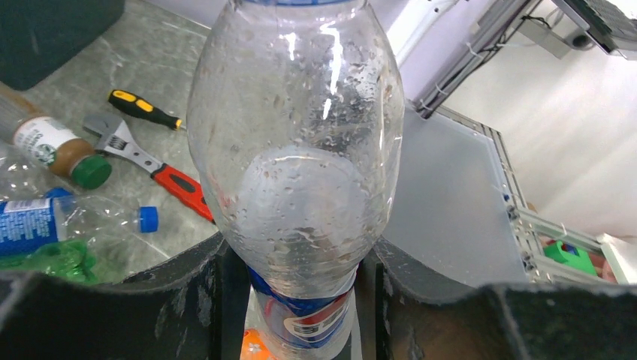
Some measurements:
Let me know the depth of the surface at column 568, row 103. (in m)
Around 0.966 metres.
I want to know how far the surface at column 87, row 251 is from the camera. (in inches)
That's 12.6 inches.
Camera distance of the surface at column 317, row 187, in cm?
Depth: 6.2 centimetres.
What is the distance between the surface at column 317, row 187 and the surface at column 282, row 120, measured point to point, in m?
Roughly 0.014 metres.
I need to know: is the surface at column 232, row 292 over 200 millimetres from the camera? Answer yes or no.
no
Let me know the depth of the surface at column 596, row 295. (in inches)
The camera is 1.3 inches from the surface at column 596, row 295.
